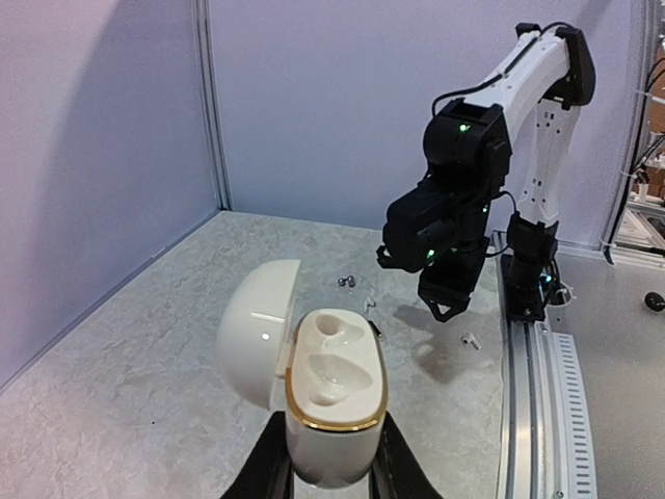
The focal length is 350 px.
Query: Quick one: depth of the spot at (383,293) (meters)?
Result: Close to 0.605 m.
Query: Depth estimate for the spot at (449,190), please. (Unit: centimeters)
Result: Close to 33.3 cm.
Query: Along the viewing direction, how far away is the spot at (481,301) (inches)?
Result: 22.4 in from the camera.
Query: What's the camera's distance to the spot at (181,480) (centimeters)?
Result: The depth is 31.2 cm.
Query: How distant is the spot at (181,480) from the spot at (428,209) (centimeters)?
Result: Around 39.3 cm.
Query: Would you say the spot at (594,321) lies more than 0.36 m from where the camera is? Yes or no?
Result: yes
